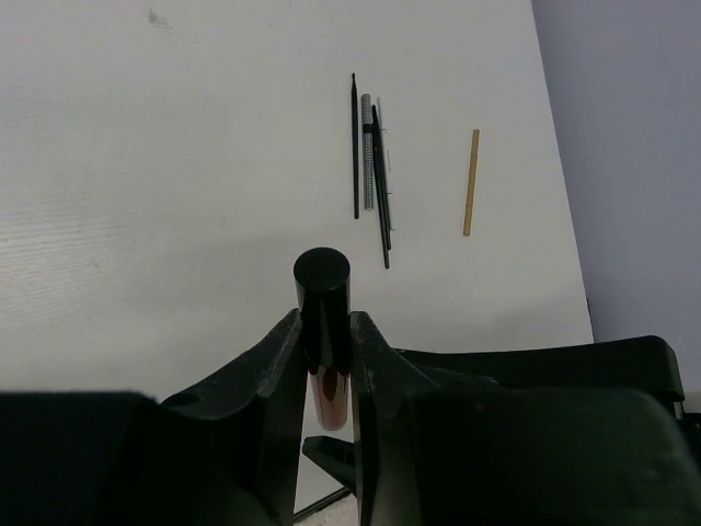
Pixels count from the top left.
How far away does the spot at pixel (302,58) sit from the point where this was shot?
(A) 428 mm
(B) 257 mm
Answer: A
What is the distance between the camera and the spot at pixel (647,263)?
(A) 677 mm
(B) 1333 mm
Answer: A
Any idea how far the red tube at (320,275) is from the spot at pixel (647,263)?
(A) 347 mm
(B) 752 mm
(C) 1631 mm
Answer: B
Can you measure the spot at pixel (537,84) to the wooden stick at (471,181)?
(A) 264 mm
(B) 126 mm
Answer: A
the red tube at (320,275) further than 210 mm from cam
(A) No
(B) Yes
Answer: A
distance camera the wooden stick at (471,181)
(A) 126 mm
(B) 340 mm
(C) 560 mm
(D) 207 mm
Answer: C
